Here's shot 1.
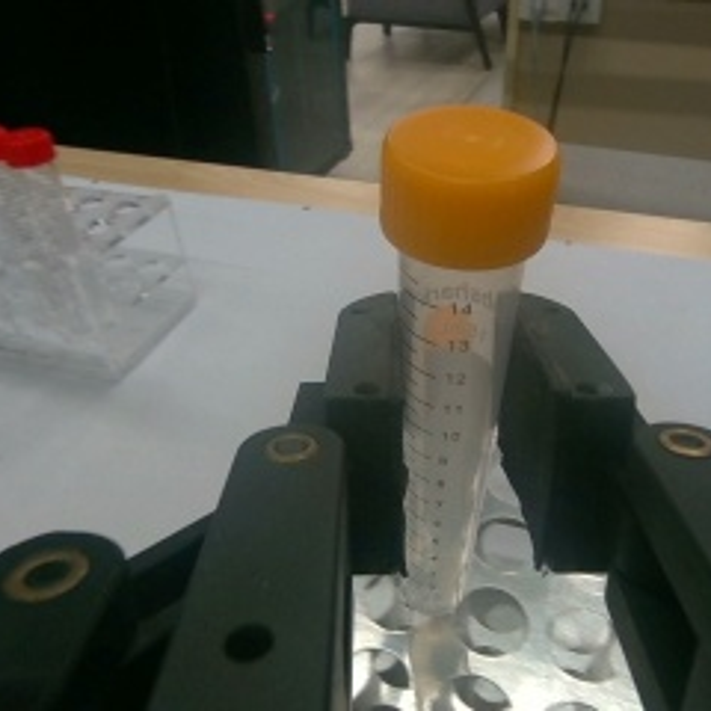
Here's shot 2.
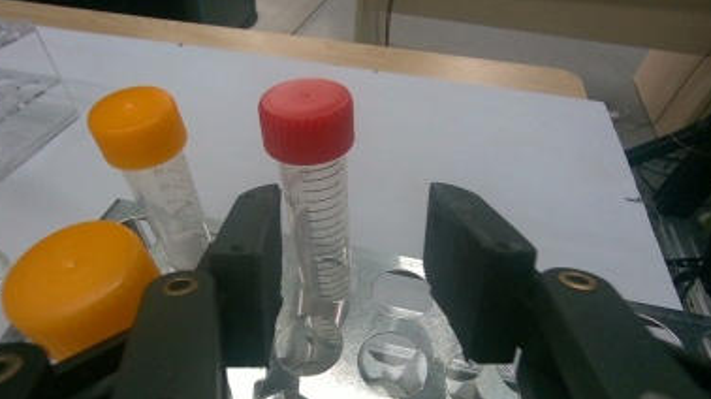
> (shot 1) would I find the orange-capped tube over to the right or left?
right
